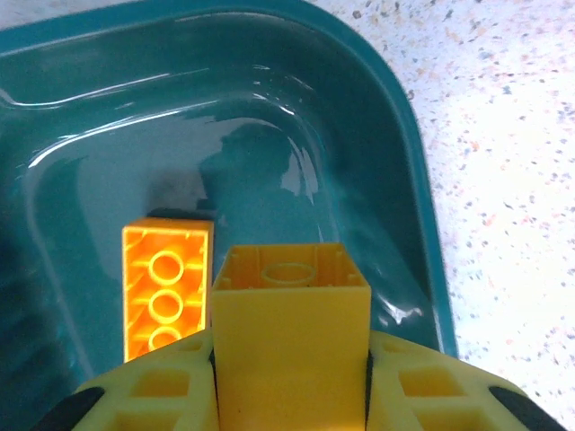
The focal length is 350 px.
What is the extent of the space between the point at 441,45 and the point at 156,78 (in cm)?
12.2

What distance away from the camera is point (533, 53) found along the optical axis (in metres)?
0.158

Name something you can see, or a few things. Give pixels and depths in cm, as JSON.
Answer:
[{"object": "dark teal plastic tub", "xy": [269, 108], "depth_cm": 14.8}, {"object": "small orange-yellow plastic brick", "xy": [289, 305], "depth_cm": 7.0}]

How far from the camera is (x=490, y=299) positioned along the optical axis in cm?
18.0

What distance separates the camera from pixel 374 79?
0.297 ft

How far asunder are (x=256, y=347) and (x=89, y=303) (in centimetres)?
12.2

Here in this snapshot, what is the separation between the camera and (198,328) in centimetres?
14.2

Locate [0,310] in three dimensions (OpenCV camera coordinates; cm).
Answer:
(-11.1, 3.5, 13.4)

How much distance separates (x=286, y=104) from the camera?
0.148 metres

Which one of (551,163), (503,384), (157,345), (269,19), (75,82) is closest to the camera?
(503,384)

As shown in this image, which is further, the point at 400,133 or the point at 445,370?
the point at 400,133

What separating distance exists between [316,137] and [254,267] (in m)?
0.076

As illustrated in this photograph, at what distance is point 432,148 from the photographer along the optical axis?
16.3cm

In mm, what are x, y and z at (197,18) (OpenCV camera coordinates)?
(-23, -50, 87)

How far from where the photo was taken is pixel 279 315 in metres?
0.070

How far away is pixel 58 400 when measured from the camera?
0.152 m

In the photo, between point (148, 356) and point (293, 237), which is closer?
point (148, 356)
